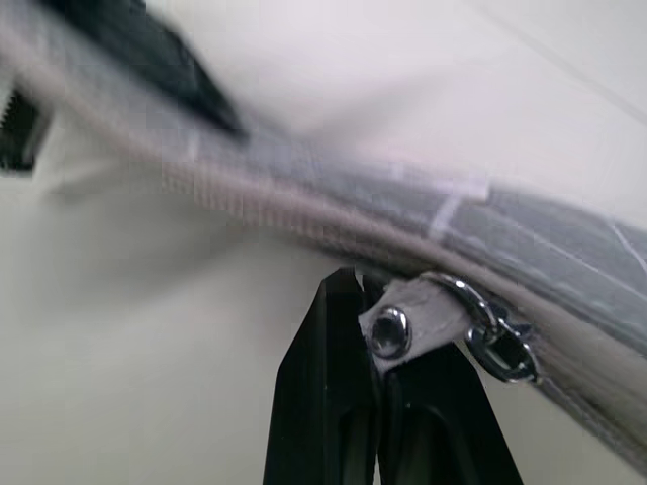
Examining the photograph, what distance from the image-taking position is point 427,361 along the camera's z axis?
6.3 cm

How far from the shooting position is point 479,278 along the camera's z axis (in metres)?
0.07

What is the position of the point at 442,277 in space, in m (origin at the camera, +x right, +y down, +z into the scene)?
(0.021, 0.006, 0.068)

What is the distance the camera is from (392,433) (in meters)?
0.06

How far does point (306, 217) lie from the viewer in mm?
73

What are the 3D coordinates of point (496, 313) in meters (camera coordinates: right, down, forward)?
(0.029, 0.012, 0.066)

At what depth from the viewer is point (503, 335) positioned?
65 mm

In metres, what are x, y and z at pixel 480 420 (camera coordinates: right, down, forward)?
(0.024, 0.026, 0.057)

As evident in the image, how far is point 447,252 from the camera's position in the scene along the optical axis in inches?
2.69

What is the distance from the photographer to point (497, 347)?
65 mm

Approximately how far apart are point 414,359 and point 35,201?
0.14 m

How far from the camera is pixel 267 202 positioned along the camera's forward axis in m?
0.07

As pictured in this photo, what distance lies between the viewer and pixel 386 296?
0.224 ft

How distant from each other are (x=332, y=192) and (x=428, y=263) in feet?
0.07
